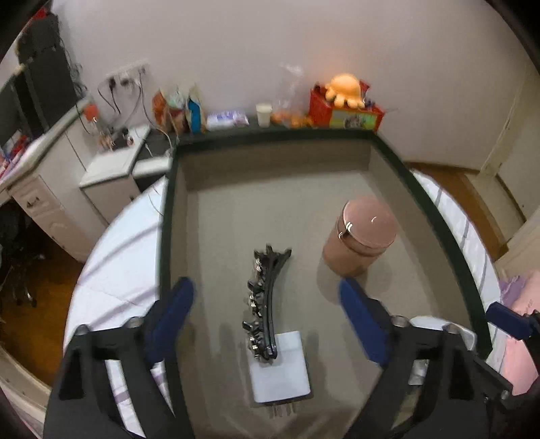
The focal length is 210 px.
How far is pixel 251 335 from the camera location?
0.370ft

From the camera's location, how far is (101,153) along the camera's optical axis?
755mm

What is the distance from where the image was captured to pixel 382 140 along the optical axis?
0.672 feet

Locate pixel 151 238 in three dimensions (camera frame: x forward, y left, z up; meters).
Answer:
(0.188, 0.116, -0.017)

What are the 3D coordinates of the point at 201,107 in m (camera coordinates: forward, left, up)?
(0.831, 0.297, 0.532)

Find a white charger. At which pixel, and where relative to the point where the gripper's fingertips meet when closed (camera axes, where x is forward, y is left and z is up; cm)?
(280, 368), offset (-2.2, -1.0, -5.8)

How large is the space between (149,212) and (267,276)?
153 mm

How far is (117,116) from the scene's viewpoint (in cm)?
77.6

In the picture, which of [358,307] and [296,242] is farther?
[296,242]

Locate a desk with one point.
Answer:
(51, 182)

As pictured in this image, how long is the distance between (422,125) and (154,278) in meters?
1.729

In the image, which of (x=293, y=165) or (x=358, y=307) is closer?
(x=358, y=307)

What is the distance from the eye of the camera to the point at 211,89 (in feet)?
2.689

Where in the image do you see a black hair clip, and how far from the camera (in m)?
(265, 304), 0.131 m

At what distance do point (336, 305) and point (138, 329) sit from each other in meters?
0.144

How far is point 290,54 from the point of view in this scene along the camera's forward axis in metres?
0.721

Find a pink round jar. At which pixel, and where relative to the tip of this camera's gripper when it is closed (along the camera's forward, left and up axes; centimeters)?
(359, 241), offset (-0.2, -6.3, 2.2)

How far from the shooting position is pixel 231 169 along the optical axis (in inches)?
8.75

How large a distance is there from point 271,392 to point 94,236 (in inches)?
42.25

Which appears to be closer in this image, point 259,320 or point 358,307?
point 358,307

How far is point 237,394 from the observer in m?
0.112
